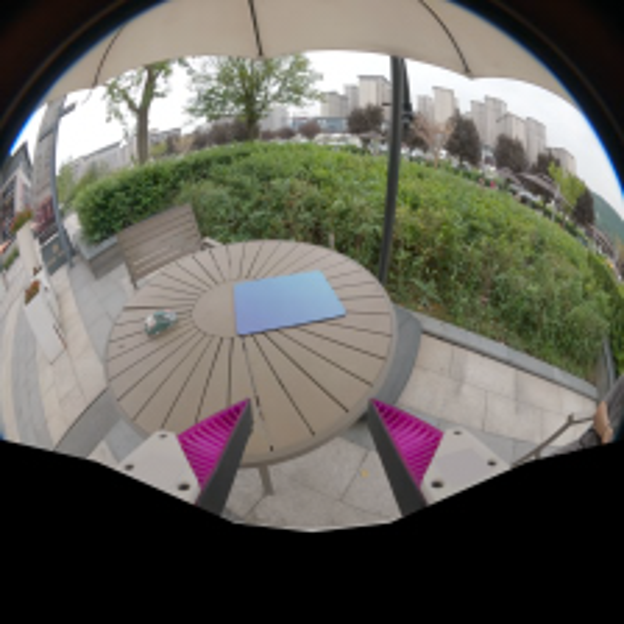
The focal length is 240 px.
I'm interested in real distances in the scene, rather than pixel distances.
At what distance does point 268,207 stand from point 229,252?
63.13 inches

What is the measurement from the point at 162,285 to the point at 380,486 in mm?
1207

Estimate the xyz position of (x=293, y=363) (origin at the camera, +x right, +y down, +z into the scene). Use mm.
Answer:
(-37, 104, 476)

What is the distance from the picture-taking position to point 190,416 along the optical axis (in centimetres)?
36.8

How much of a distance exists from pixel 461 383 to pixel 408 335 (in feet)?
1.576

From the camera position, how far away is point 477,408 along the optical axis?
3.702 ft

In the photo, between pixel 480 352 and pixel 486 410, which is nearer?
pixel 486 410

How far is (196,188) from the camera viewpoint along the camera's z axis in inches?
96.72

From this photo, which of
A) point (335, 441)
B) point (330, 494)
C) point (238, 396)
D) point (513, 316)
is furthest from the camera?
point (513, 316)

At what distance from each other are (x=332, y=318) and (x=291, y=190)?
190.3 cm

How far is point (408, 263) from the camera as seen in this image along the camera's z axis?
168.0cm

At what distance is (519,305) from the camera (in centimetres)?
132.5

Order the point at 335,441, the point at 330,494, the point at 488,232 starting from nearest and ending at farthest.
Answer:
the point at 330,494, the point at 335,441, the point at 488,232

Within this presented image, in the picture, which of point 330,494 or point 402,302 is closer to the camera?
point 330,494

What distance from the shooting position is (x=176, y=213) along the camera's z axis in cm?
113.5

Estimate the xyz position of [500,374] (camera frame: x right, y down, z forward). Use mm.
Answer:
(1334, 452, 1297)

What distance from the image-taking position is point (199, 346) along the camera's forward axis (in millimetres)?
499

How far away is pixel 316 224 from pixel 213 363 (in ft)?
5.932

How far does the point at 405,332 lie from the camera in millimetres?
1459

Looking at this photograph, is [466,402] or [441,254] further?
[441,254]

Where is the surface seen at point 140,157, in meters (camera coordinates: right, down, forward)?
(-3.312, -2.964, 3.007)

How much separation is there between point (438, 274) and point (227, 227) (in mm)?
2175

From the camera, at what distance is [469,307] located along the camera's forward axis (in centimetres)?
156.5
